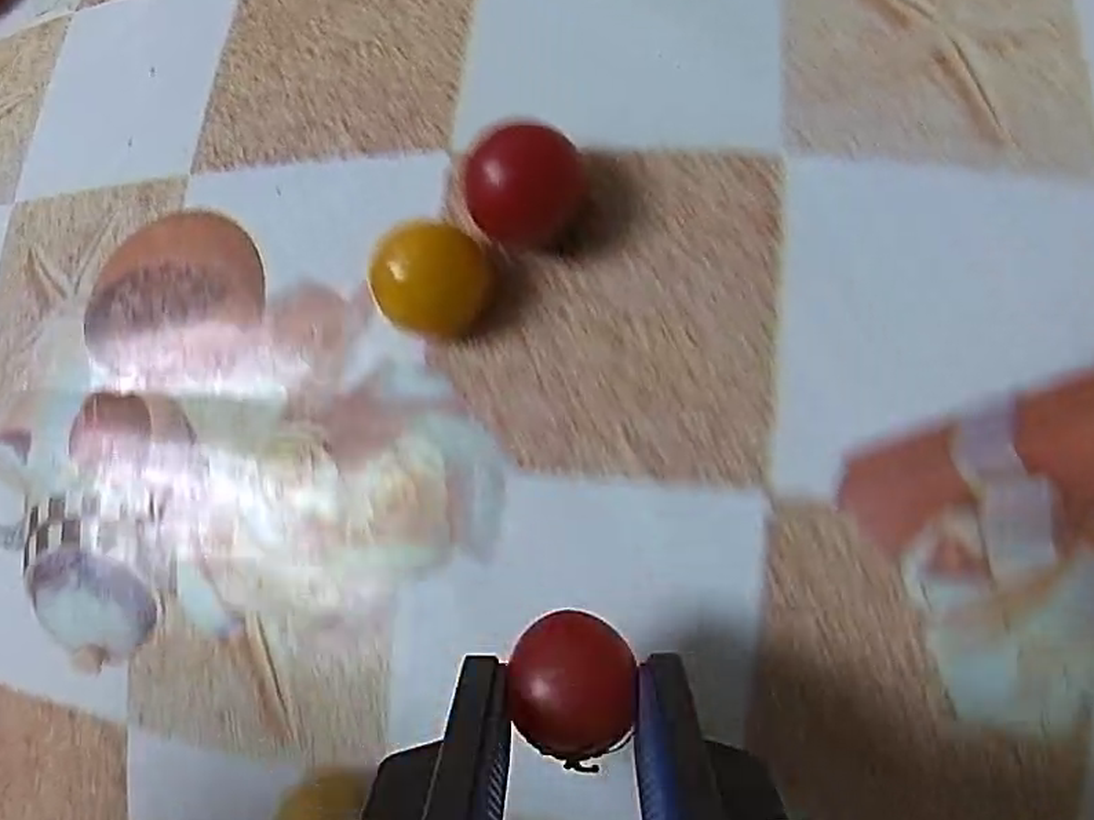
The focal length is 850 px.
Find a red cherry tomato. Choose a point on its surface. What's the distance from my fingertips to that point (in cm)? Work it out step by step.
Where the fingertips would meet: pixel (573, 704), depth ≈ 12.9 cm
Red cherry tomato: pixel (521, 174), depth ≈ 13.9 cm
Forward = object depth - fingertip depth = 13.9 - 12.9 = 1.0 cm
Right of the fingertips ≈ -0.9 cm
Down from the fingertips ≈ -8.7 cm
Total distance = √(forward² + right² + down²) = √(1.0² + (-0.9)² + (-8.7)²) = 8.8 cm
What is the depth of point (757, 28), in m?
0.152
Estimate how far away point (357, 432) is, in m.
0.161
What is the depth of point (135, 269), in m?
0.177
